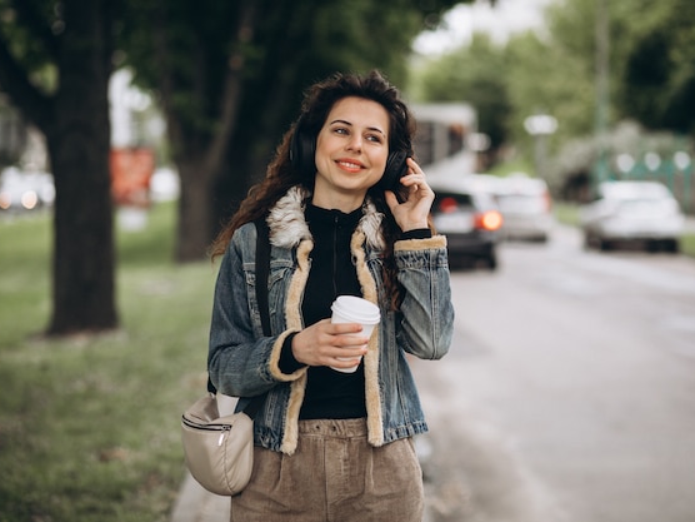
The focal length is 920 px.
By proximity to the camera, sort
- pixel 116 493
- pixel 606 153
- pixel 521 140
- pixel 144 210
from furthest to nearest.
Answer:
pixel 521 140 → pixel 606 153 → pixel 144 210 → pixel 116 493

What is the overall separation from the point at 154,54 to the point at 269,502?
1663cm

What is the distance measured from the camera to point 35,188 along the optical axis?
45254 millimetres

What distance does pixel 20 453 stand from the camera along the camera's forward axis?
5.44 m

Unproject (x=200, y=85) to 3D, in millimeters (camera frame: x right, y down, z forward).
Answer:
(-2997, -3571, 18735)

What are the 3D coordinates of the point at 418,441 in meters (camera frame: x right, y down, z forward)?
(0.50, 1.27, 6.49)

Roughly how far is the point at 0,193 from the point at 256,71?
23.6 meters

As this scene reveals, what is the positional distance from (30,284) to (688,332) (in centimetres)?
1146

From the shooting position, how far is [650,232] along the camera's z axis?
22435 mm

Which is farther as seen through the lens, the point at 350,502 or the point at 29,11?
the point at 29,11

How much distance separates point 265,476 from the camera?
2.37m

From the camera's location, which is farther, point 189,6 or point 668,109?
point 668,109

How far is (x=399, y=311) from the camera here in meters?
2.46

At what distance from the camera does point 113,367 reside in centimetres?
826

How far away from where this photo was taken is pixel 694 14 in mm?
39277

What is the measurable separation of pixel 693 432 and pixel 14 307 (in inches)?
385

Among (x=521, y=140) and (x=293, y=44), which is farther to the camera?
(x=521, y=140)

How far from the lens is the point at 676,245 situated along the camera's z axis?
22744 millimetres

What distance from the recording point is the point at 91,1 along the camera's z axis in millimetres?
9863

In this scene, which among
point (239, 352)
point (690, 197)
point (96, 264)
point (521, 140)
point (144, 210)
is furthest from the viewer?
point (521, 140)

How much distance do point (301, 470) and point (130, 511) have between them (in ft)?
8.47

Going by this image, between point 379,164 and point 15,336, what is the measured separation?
8.74m

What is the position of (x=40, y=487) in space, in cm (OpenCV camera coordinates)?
(-162, 119, 483)
